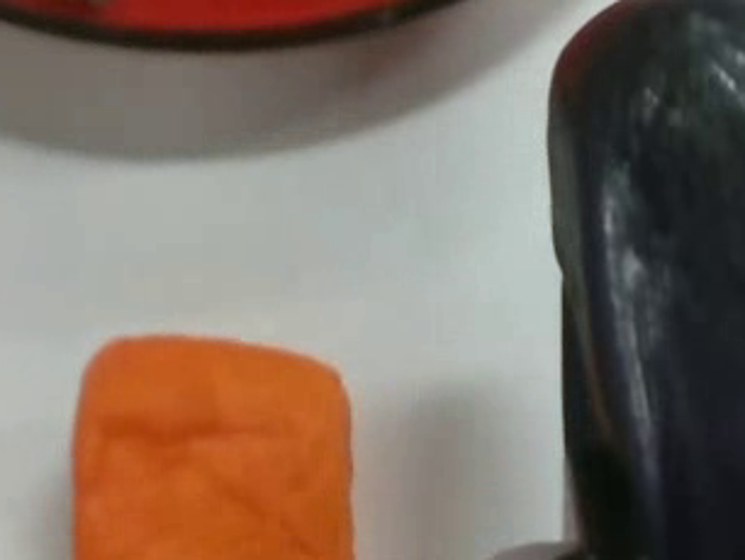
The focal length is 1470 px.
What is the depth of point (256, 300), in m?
0.32
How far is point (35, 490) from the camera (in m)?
0.30
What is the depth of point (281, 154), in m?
0.32
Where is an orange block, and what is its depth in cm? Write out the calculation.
Location: (213, 444)
Edge pixels: (74, 499), (349, 499)
Size in pixels = 349 - 74 = 275 px
True size ≈ 4.6 cm
Depth = focal length * true size / size in pixels = 1470 * 4.6 / 275 = 24.6 cm
